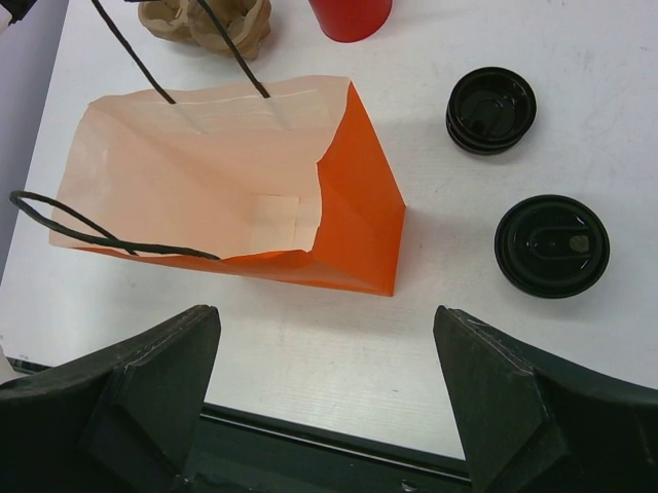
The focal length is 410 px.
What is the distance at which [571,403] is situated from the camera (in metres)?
0.066

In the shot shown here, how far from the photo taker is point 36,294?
2.144 ft

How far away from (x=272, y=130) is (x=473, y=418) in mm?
254

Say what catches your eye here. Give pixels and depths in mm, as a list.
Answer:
- orange paper bag (227, 175): 445 mm

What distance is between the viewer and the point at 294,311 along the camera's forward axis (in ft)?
1.652

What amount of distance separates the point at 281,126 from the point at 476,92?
0.256 meters

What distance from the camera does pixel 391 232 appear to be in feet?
1.376

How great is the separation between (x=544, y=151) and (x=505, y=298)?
169 mm

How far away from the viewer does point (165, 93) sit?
0.286m

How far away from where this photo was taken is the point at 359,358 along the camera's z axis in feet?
1.529

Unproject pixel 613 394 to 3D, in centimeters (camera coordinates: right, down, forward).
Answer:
(4.6, 2.4, 6.5)

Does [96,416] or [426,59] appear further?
[426,59]

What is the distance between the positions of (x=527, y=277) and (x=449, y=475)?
0.230 metres

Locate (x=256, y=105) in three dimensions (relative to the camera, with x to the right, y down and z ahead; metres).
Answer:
(-0.048, -0.096, 0.277)

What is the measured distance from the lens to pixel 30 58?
73.9 cm

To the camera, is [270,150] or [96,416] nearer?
[96,416]

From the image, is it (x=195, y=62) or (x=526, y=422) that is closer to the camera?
(x=526, y=422)

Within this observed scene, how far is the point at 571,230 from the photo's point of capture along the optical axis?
32.3cm
